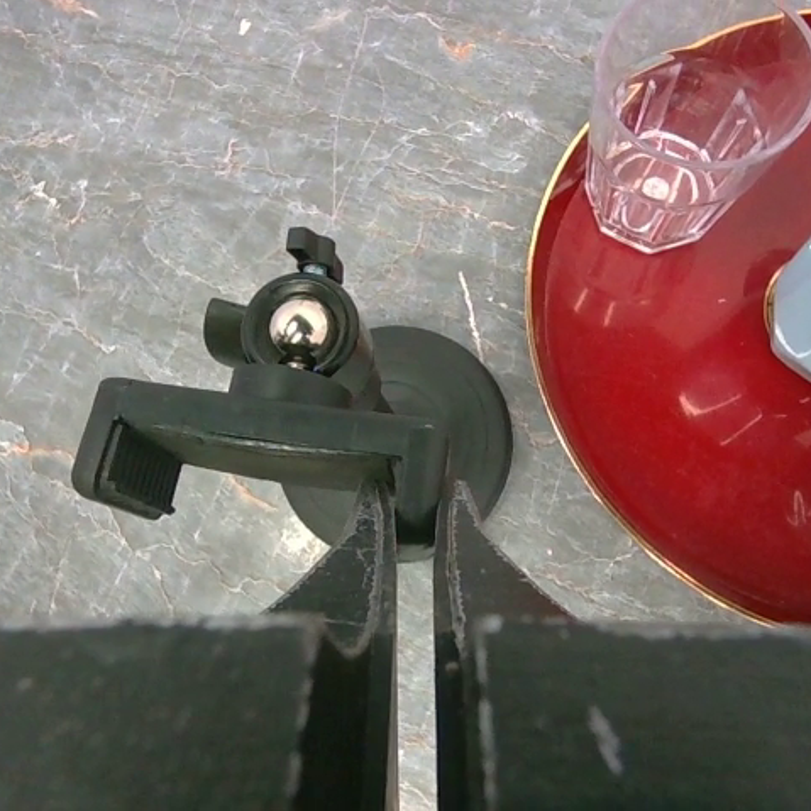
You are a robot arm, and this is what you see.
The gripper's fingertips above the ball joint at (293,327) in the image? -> no
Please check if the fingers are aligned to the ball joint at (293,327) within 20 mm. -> no
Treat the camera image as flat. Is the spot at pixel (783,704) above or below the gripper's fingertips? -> below
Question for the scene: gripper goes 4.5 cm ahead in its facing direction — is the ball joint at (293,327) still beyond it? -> no
